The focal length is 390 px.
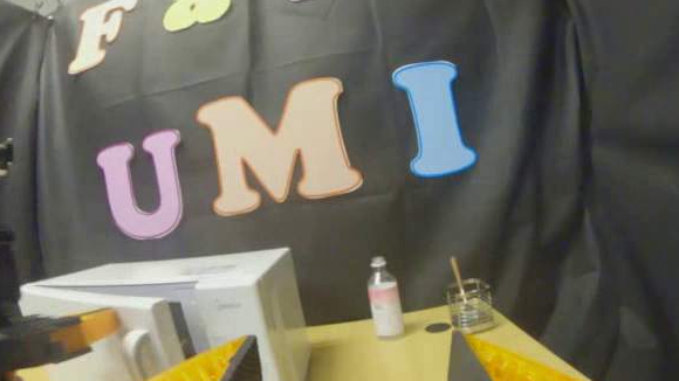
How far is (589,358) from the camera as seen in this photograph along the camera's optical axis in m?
0.75

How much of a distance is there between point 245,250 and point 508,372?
85.0 cm

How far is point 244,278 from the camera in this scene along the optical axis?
0.45 m

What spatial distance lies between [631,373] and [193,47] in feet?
5.05

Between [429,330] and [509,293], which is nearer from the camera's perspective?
[429,330]

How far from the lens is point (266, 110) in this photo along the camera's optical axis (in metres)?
0.90

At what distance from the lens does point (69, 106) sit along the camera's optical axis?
38.42 inches

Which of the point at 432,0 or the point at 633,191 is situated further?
the point at 432,0

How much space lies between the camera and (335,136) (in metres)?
0.88

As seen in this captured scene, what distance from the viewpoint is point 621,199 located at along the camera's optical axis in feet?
2.30

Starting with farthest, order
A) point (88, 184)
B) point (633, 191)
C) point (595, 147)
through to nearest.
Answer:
point (88, 184)
point (595, 147)
point (633, 191)

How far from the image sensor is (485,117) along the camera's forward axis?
0.85 metres

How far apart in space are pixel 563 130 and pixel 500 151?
0.611 feet

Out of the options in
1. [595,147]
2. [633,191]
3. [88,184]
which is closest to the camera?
[633,191]

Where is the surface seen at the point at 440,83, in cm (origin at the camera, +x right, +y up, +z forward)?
(24.5, 29.5, 86.0)

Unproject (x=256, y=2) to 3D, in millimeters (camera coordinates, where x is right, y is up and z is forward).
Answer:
(-237, 598, 925)

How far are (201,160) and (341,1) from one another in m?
0.60

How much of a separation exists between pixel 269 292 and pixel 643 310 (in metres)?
0.85

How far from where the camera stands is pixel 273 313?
18.28 inches

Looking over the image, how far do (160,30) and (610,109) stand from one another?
49.37 inches

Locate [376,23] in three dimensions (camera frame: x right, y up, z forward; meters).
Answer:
(0.092, 0.487, 0.883)

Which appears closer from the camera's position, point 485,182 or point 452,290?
point 452,290

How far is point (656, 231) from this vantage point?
592mm
